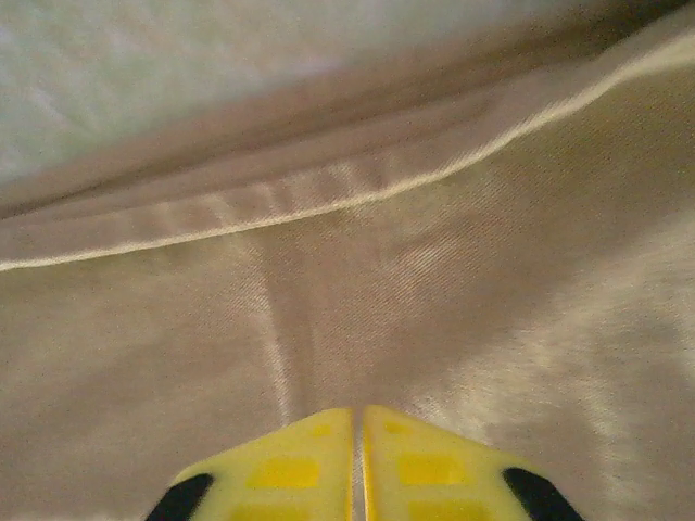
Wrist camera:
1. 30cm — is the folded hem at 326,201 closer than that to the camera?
yes
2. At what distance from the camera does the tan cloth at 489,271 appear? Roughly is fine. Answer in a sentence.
From the viewpoint of this photo, the tan cloth at 489,271 is 16cm away.
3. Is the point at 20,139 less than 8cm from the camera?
no
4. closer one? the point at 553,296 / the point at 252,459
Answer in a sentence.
Depth-wise, of the point at 553,296 and the point at 252,459, the nearer is the point at 252,459.
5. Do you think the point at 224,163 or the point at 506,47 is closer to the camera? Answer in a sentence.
In the comparison between the point at 224,163 and the point at 506,47, the closer to the camera is the point at 506,47.
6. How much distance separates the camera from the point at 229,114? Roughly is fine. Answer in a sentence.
The point at 229,114 is at a depth of 18cm.
